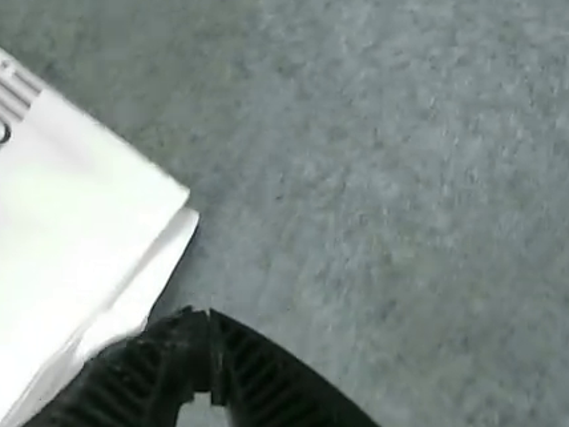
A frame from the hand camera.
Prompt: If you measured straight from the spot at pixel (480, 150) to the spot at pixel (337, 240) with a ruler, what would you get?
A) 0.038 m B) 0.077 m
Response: B)

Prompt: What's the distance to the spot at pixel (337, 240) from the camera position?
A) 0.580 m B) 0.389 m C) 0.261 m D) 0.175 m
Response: C)

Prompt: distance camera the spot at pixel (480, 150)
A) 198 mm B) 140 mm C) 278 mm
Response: C)

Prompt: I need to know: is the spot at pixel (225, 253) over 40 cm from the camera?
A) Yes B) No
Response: B)

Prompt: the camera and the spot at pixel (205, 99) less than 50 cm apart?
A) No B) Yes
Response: B)

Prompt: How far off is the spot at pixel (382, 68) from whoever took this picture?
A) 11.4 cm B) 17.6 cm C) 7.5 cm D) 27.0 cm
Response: D)

